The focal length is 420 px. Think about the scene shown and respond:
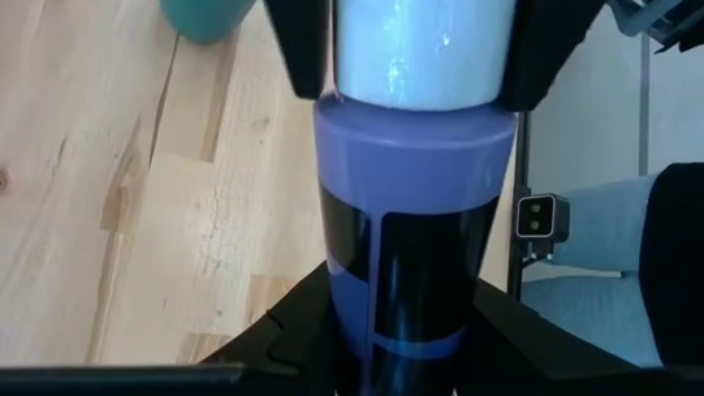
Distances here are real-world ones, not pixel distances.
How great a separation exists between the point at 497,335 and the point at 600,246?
0.785m

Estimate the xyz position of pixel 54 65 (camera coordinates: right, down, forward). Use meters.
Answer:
(-0.206, -0.091, 0.288)

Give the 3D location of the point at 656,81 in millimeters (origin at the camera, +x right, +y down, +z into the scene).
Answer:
(1458, -557, 2012)

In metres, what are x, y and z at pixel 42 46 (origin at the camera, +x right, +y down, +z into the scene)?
(-0.212, -0.104, 0.287)

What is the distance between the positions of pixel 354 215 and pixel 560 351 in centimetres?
3.7

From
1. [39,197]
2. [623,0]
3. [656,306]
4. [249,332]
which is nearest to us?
[249,332]

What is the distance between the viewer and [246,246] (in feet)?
1.090

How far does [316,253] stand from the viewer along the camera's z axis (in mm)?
358

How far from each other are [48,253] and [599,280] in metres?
0.773

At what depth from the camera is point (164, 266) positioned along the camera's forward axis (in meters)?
0.304

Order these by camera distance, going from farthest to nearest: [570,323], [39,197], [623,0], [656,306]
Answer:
[623,0] > [570,323] > [656,306] > [39,197]

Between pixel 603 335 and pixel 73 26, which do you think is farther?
pixel 603 335

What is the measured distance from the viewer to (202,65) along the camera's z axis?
1.095ft

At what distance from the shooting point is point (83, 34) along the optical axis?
299 millimetres

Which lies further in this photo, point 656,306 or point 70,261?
point 656,306

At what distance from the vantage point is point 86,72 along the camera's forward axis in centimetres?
29.7

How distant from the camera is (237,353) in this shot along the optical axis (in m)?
0.062

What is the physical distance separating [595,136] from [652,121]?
1.436 feet

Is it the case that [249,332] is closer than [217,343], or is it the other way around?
[249,332]

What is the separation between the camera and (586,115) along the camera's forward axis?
176.1cm

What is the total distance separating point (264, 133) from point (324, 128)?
0.977 feet

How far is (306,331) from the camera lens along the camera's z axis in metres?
0.069

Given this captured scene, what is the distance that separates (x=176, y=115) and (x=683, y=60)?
2.644 m
